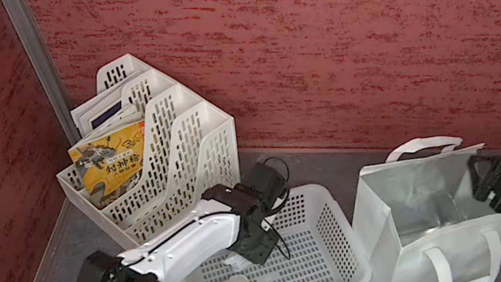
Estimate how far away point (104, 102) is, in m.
0.980
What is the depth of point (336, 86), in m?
1.111
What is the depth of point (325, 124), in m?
1.208
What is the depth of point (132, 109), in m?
0.993
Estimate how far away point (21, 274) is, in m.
1.005
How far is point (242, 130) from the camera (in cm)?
121.8
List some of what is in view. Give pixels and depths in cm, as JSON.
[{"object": "white booklet with blue stripe", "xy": [110, 115], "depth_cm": 96.4}, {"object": "yellow illustrated book", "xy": [107, 164], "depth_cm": 98.0}]
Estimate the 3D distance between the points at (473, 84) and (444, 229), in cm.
48.8
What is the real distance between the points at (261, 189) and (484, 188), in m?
0.324
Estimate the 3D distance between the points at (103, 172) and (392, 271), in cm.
61.6
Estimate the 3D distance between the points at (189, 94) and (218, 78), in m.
0.142
